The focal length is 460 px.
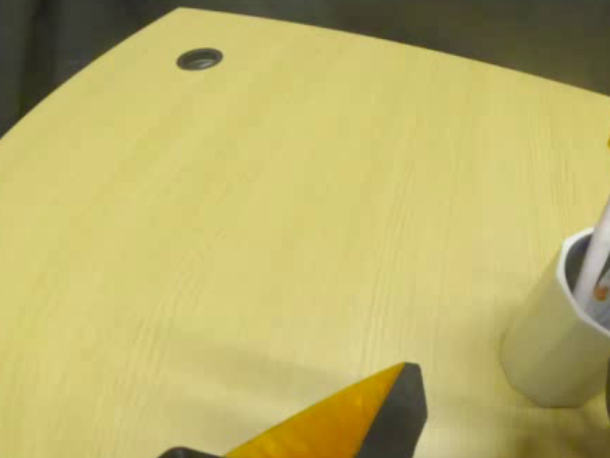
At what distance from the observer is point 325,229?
1.160 ft

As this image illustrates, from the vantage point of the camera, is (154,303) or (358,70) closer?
(154,303)

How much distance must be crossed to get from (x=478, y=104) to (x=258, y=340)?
1.255 ft

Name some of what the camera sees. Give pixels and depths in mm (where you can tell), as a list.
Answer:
- desk [251, 228]: 357 mm
- white cup [573, 340]: 185 mm
- toothbrush [603, 228]

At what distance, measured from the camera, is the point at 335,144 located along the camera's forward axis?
0.421m

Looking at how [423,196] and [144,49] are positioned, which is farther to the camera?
[144,49]

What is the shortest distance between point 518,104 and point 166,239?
0.425m

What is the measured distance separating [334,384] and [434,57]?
19.22 inches

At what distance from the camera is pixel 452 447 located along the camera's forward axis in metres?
0.235

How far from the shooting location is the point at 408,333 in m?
0.291

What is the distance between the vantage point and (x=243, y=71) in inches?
20.16

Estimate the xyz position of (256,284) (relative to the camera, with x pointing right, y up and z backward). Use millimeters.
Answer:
(-37, -44, -323)

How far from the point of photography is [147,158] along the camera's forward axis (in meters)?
0.417

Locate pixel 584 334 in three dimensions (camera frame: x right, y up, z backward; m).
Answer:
(0.126, -0.062, -0.177)

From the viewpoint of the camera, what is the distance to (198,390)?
0.899 feet

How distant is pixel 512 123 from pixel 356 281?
288 mm

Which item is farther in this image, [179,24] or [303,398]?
[179,24]

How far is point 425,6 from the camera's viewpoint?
568mm
